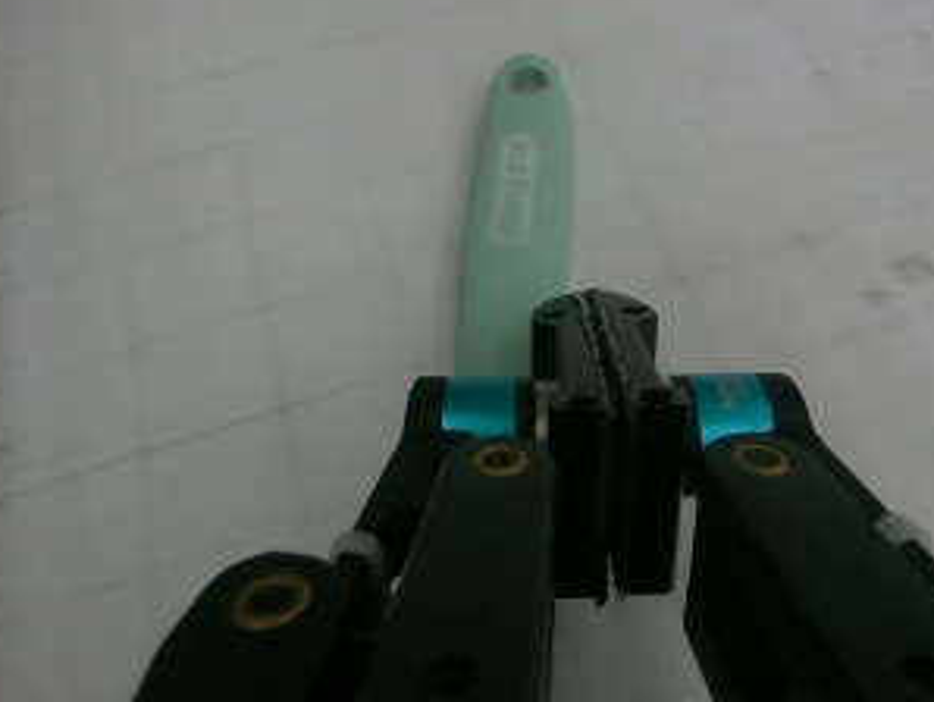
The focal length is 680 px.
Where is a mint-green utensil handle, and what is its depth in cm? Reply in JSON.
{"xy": [521, 186], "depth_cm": 12.6}
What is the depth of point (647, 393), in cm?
7.6
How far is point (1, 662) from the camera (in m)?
0.098
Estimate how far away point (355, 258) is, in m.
0.126
